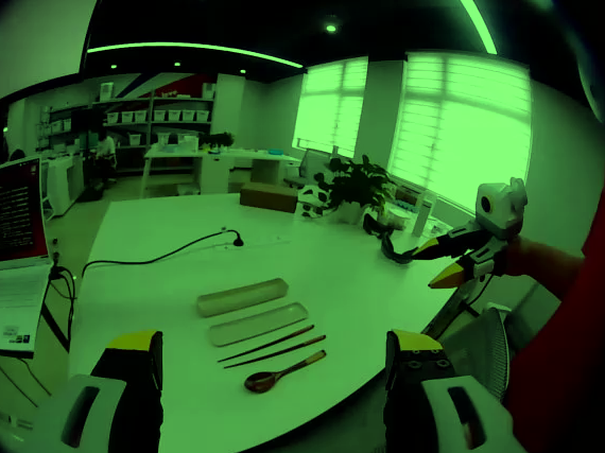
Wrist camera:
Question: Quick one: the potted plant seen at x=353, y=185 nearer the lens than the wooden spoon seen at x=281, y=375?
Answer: No.

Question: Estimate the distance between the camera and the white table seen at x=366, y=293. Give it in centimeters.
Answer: Maybe 64.3 centimetres.

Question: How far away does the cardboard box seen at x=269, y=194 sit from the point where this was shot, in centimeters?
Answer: Close to 113.5 centimetres.

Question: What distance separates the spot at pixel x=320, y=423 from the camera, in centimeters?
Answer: The camera is 28.4 centimetres from the spot at pixel x=320, y=423.

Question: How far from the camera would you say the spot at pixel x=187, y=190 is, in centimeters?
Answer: The depth is 316.2 centimetres.

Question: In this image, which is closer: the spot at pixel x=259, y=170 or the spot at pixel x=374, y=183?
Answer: Looks like the spot at pixel x=374, y=183.

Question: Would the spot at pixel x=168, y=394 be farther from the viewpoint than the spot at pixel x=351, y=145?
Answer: No.

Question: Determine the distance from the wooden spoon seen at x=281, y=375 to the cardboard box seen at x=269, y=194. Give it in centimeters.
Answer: Somewhere around 90.5 centimetres.

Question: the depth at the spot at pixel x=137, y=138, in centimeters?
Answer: It's roughly 419.6 centimetres from the lens.

